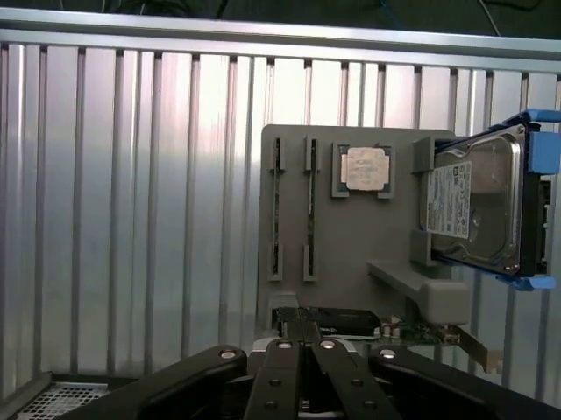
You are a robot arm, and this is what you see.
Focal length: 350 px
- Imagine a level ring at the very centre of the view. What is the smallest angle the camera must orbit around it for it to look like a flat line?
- 88 degrees
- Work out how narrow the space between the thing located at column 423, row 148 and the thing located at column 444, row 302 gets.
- 9.0 cm
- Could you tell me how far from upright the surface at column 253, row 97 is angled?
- 90 degrees
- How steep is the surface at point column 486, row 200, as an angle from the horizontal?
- 88 degrees
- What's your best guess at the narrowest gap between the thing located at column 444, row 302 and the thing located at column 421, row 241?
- 1.2 cm
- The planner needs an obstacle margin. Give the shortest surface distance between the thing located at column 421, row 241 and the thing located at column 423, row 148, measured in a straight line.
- 5.7 cm
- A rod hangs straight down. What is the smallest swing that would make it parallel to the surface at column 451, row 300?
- 88 degrees
